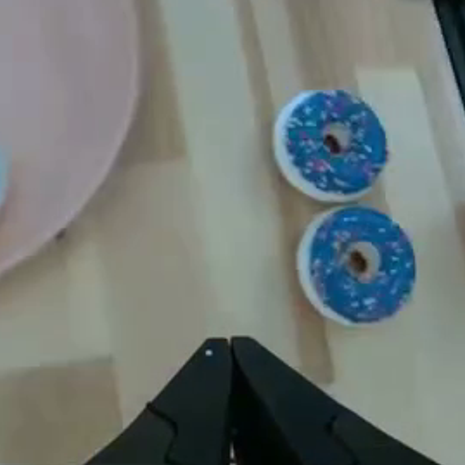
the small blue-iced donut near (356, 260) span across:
4.8 cm
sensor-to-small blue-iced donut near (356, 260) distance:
22.5 cm
